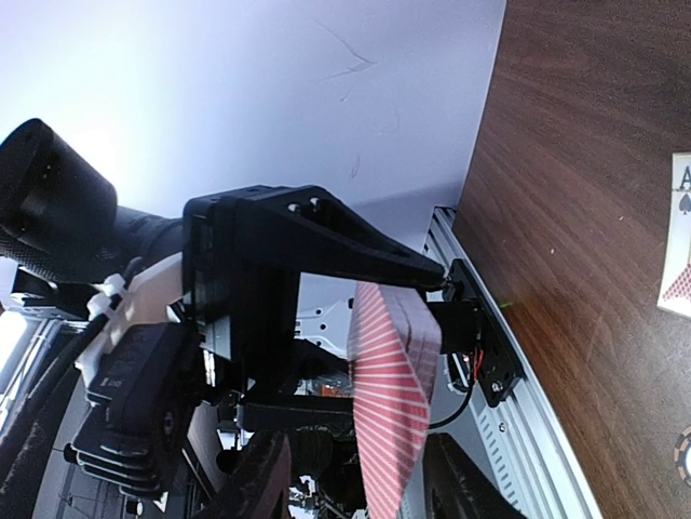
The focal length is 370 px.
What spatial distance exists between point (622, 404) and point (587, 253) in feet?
0.398

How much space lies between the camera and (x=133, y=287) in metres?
0.113

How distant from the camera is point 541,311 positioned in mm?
310

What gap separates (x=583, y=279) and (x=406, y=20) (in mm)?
370

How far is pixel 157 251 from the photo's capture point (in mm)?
158

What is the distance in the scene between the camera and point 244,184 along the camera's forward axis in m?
0.523

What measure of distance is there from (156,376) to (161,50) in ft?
1.546

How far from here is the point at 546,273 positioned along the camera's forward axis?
0.998 feet

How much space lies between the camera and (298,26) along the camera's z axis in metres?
0.396

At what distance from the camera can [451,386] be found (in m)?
0.471

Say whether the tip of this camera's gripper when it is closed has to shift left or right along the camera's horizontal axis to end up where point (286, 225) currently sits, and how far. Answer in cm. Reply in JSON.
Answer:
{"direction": "left", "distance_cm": 2.4}

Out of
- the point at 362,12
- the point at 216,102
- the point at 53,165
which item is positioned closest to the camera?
the point at 53,165

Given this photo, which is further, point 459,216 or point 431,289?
point 459,216

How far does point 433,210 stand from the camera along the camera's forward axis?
58.0 centimetres

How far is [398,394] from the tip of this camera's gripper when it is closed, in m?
0.021

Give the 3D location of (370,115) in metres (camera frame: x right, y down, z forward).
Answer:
(0.027, -0.194, 0.478)

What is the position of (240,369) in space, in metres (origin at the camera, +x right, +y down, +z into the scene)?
(-0.053, 0.054, 0.165)

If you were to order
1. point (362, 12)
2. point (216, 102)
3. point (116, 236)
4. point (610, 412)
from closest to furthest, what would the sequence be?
point (116, 236) < point (610, 412) < point (362, 12) < point (216, 102)

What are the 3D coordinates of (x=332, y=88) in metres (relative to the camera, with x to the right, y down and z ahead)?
(-0.025, -0.223, 0.450)

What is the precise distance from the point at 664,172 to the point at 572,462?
9.30 inches

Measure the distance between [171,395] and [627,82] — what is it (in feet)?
1.051

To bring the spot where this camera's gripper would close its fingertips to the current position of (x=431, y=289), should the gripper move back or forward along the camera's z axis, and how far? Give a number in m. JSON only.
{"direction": "forward", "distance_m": 0.043}

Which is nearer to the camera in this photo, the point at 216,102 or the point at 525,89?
the point at 525,89

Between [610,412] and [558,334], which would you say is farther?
[558,334]

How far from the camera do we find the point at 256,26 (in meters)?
0.390

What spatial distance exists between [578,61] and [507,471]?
404 millimetres

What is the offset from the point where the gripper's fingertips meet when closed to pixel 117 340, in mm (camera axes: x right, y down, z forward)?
(-74, -29, 3)
